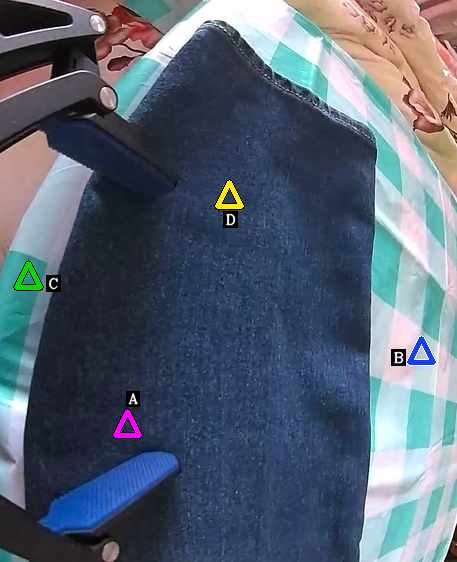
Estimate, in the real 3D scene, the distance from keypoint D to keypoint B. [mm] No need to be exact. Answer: 244 millimeters.
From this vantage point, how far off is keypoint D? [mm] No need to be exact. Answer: 149 millimeters.
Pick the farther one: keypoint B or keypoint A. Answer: Keypoint B.
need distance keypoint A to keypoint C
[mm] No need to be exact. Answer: 70 millimeters.
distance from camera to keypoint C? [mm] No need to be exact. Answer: 105 millimeters.
